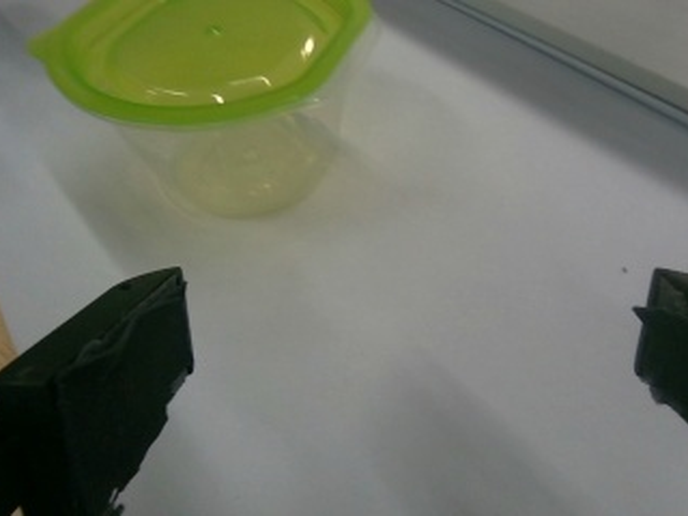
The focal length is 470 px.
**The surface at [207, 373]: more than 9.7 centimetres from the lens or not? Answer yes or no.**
Yes

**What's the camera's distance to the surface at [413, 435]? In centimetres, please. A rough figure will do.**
14

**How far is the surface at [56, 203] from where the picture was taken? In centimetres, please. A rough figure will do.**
21

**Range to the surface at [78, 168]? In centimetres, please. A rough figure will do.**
22

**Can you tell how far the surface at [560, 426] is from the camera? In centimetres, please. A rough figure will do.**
14

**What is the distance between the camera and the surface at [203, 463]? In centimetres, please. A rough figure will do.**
14

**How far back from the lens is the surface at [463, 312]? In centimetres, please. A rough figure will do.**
16

